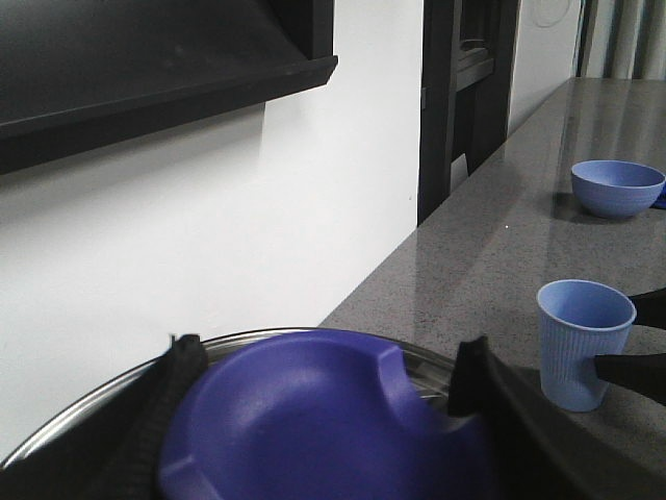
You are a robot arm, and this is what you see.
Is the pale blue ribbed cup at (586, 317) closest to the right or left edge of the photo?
Right.
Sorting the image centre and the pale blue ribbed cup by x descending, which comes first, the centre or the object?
The object.
